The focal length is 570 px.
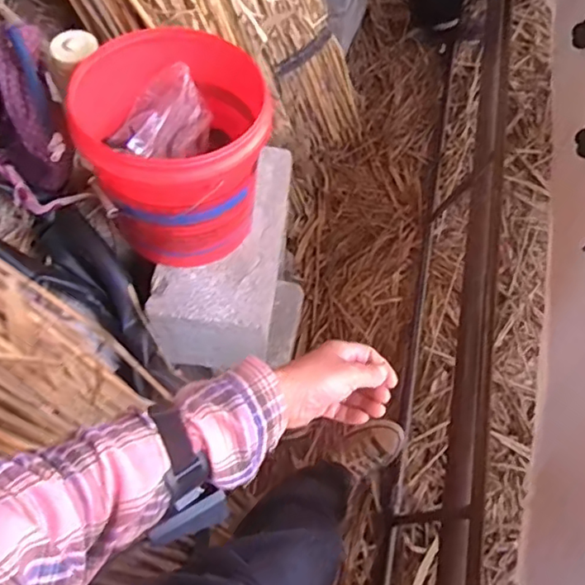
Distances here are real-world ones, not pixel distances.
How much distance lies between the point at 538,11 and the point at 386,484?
5.774ft

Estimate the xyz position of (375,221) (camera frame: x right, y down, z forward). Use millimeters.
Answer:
(242, -208, 1645)

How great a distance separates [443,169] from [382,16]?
26.77 inches

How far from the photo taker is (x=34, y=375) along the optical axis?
65.0 cm

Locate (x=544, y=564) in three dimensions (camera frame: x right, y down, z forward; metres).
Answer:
(0.375, 0.404, 0.840)

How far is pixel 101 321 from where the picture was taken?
37.88 inches

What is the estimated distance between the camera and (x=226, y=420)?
44.4 centimetres

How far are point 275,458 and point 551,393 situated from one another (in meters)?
0.622

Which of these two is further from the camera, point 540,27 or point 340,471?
point 540,27

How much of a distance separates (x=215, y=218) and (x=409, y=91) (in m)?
1.362

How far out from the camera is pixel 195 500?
0.460 m

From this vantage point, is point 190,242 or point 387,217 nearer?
point 190,242

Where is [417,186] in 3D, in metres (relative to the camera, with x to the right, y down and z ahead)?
(0.383, -0.325, 1.732)

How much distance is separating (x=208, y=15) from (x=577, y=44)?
2.763ft

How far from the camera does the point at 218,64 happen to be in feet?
3.055

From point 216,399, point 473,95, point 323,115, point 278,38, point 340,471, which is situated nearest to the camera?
point 216,399

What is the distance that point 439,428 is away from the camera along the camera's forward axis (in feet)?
4.465

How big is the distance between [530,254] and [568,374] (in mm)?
751

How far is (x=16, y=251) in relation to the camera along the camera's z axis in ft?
2.952

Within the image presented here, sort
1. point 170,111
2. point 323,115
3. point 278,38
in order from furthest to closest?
point 323,115 > point 278,38 > point 170,111

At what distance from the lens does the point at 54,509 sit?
1.151 feet

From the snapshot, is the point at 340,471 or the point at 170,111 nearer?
the point at 170,111

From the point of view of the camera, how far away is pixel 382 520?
125.0 centimetres
